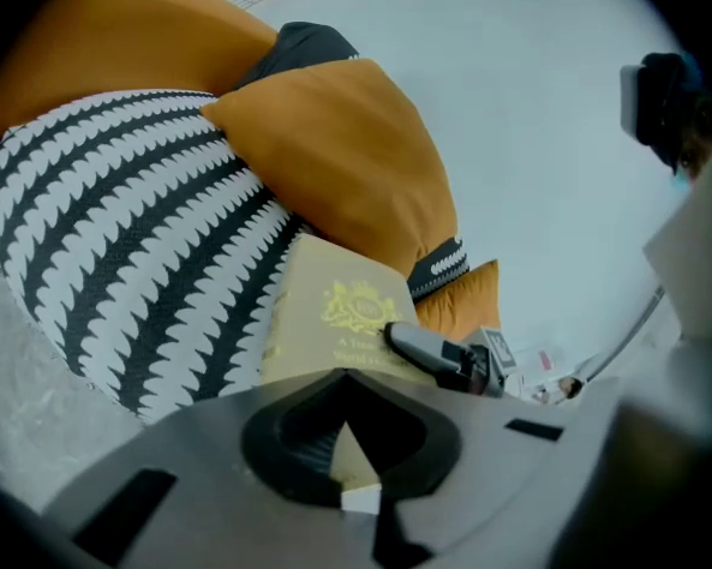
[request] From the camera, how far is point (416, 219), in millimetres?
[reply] around 294 millimetres
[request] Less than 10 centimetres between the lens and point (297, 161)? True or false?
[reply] false
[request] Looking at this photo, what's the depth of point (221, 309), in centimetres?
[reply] around 14.8 centimetres
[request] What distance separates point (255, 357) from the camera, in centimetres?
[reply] around 16.2 centimetres
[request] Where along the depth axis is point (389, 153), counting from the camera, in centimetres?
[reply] around 25.4 centimetres
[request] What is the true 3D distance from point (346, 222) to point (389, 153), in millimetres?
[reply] around 145 millimetres
